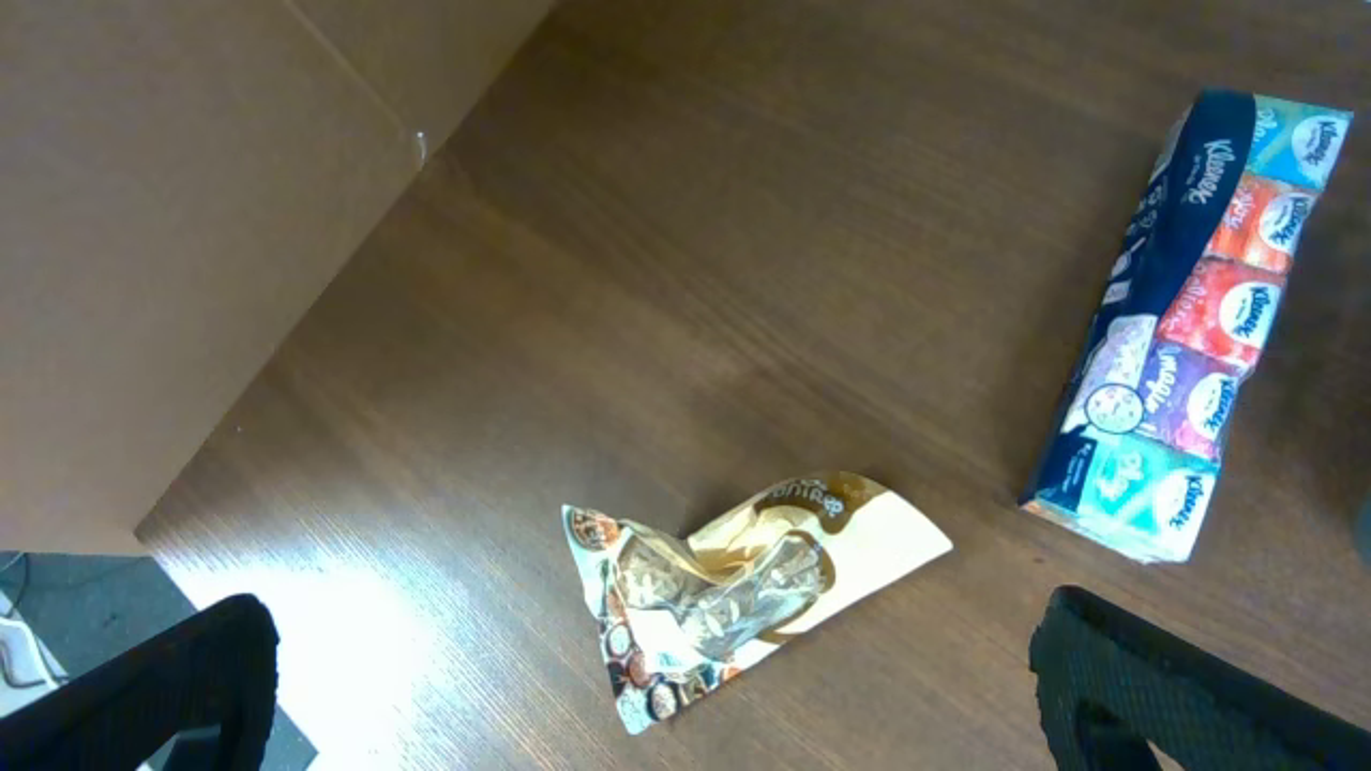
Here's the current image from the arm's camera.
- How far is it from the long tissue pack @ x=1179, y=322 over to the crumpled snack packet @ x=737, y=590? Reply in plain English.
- I'd say 0.277 meters.
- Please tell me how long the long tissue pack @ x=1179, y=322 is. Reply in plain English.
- I'd put the long tissue pack @ x=1179, y=322 at 0.268 meters.
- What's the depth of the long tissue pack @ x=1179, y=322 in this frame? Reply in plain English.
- Approximately 0.365 meters.
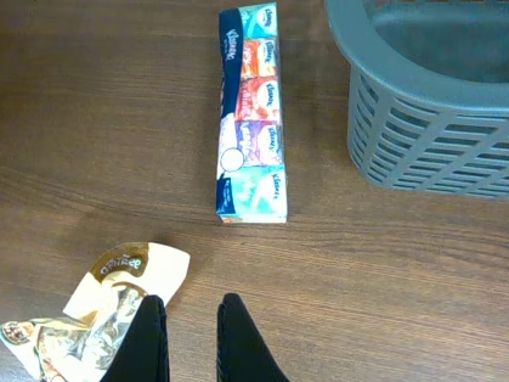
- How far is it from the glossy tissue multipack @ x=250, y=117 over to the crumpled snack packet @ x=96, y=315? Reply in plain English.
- I'd say 0.270 meters.
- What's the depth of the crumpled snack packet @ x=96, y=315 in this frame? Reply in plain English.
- Approximately 0.414 meters.
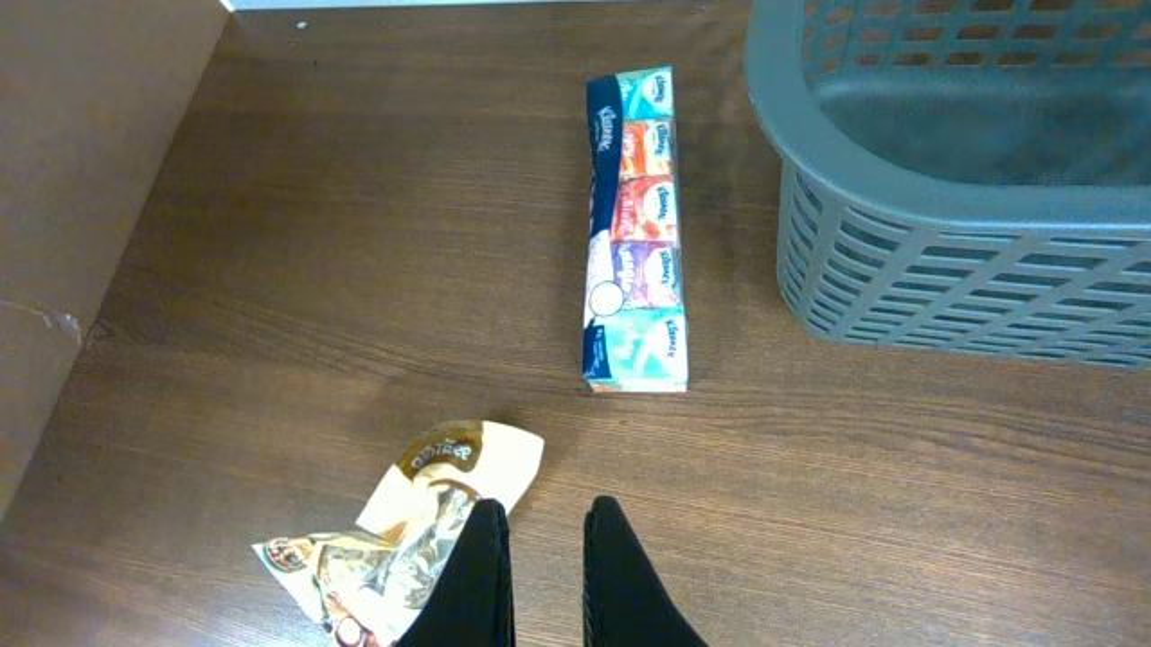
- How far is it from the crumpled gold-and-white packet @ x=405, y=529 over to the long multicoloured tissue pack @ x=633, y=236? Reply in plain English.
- I'd say 0.270 meters.
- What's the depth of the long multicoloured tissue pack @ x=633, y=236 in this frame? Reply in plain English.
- Approximately 0.442 meters.
